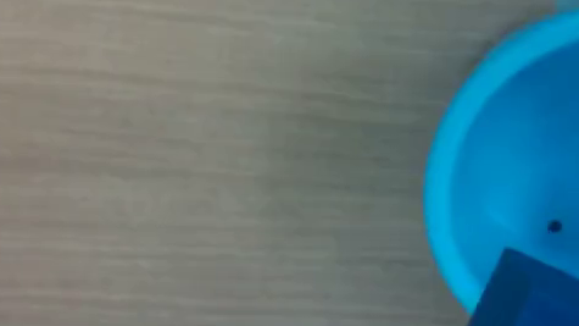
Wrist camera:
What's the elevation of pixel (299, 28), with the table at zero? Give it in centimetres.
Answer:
0.0 cm
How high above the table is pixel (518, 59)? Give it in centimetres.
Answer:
7.4 cm
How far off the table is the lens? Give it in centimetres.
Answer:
25.9 cm
